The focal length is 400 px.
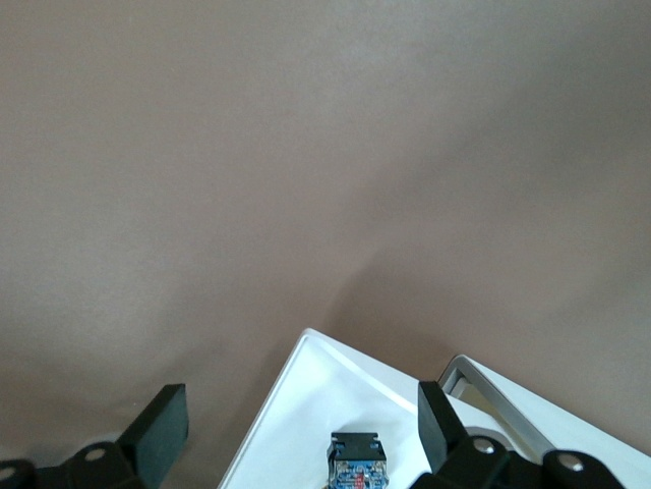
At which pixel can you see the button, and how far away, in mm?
(356,459), 238 mm

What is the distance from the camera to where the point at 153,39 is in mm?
292

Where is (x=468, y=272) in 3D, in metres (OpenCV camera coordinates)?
(0.122, 0.023, 0.340)

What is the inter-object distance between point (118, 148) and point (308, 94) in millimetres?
153

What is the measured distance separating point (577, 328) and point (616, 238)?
0.087 meters

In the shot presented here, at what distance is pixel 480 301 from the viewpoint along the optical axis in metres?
0.345

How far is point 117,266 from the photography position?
1.041ft

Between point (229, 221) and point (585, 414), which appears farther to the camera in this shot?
point (585, 414)

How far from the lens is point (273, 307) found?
1.090ft

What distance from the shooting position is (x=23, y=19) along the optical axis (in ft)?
0.929

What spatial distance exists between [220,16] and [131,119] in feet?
0.337

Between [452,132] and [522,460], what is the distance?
0.266 m

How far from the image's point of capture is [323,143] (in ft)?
1.029

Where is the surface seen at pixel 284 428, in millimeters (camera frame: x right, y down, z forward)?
(-29, 121, 260)

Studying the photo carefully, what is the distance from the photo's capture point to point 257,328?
33.4cm

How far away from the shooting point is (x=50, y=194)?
0.998 ft

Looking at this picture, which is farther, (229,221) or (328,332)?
(328,332)
